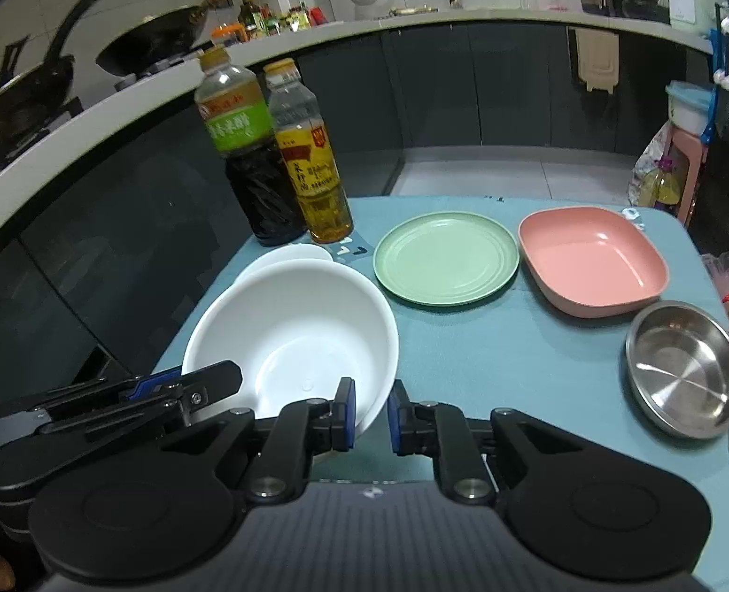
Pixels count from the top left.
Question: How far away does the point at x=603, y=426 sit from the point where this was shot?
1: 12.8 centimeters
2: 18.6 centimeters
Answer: 2

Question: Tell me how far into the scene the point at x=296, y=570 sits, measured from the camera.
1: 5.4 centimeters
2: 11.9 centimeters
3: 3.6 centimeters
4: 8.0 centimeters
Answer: 3

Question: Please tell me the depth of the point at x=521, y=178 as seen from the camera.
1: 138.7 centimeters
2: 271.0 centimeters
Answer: 1

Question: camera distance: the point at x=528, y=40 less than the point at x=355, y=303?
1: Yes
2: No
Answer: 2

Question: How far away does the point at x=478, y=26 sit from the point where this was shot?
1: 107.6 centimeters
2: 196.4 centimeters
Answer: 1

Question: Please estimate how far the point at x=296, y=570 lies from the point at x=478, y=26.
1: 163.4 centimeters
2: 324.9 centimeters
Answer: 1

